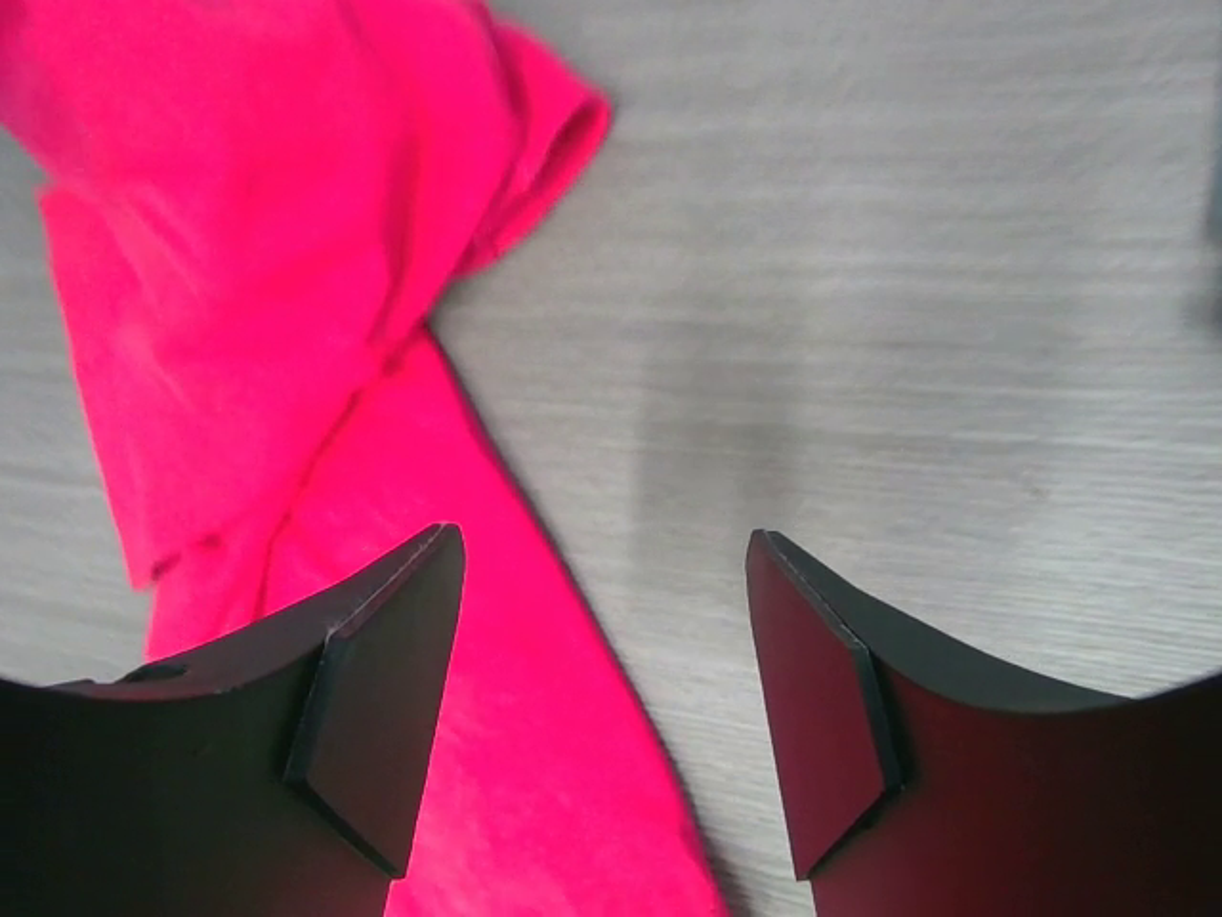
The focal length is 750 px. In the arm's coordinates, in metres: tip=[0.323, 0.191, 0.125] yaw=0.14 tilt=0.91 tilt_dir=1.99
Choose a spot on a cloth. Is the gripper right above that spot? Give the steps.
Cloth: at (277, 172)
Spot straight below the gripper: (713, 509)
Error right in the image ≈ -0.129 m
Error up in the image ≈ 0.107 m
Image right, in the arm's axes = (cos(yaw), sin(yaw)) = (cos(0.14), sin(0.14)) = (0.990, 0.140)
Image up, in the arm's axes = (-sin(yaw), cos(yaw)) = (-0.140, 0.990)
Move = error right * image right + error up * image up = -0.129 * (0.990, 0.140) + 0.107 * (-0.140, 0.990) = (-0.143, 0.088) m
Goal = tip + move = (0.323, 0.191) + (-0.143, 0.088) = (0.180, 0.279) m
Length of the move = sqrt((-0.143)^2 + 0.088^2) = 0.168 m
Lined up (within 0.02 m)? 0.168 >= 0.02, so no
